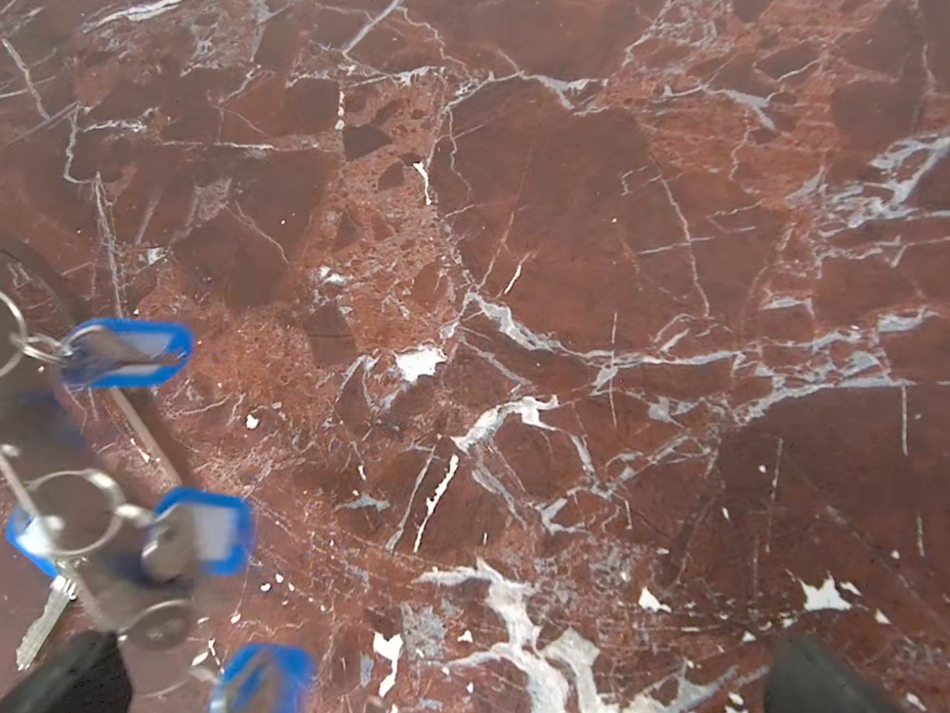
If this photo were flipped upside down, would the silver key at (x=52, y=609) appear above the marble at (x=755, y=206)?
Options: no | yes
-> yes
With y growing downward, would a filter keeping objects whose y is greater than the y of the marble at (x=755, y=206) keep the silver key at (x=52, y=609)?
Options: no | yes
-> yes
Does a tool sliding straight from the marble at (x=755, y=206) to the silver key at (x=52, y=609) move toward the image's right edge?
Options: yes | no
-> no
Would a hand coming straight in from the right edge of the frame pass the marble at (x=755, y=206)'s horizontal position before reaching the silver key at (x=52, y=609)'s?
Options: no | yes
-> yes
